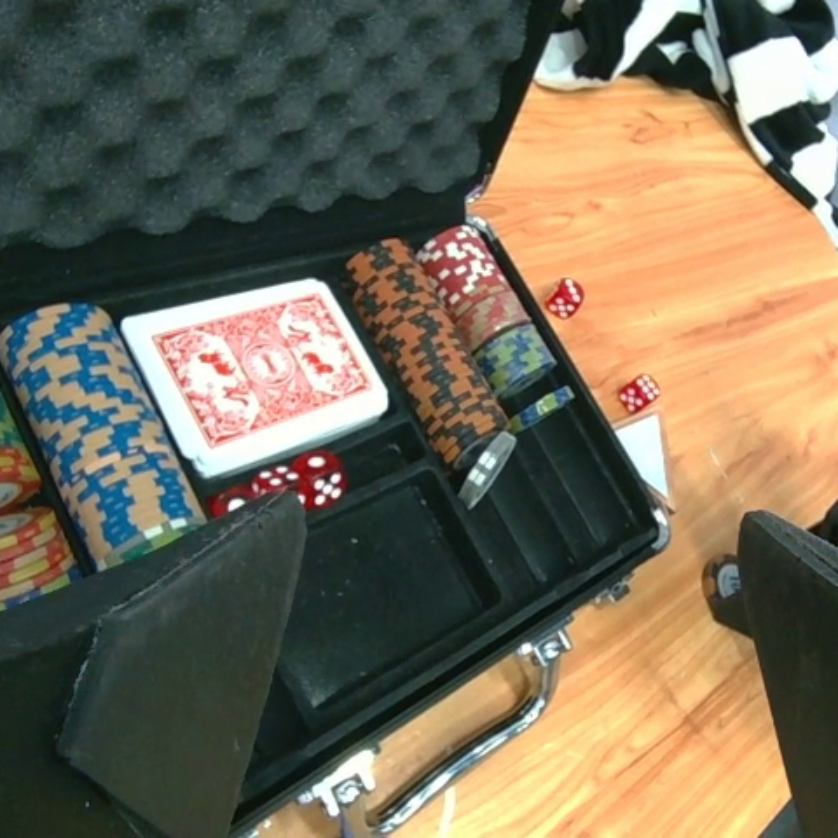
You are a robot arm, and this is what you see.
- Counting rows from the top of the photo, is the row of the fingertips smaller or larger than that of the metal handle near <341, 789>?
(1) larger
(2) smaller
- (2)
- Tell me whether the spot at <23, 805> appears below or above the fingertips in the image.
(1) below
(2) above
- (1)
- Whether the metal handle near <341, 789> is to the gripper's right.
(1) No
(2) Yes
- (1)
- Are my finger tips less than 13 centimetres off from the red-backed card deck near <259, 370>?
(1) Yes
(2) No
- (2)
